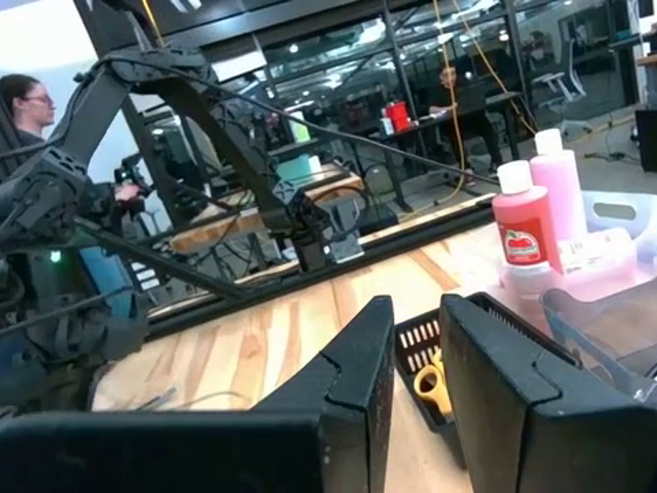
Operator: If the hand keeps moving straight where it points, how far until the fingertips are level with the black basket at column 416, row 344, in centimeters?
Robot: 26.6 centimetres
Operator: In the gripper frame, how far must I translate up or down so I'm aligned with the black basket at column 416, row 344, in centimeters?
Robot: 17.8 centimetres down
